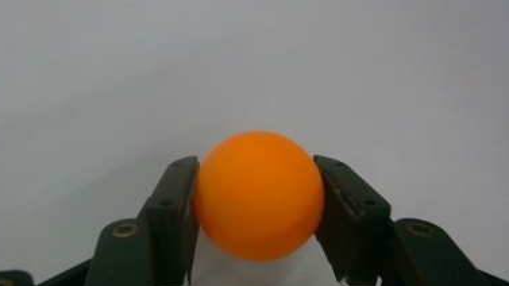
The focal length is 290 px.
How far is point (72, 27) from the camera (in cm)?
16.8
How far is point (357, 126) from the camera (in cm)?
16.8
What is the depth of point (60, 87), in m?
0.149
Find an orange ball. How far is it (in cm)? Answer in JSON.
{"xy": [259, 193], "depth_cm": 6.9}
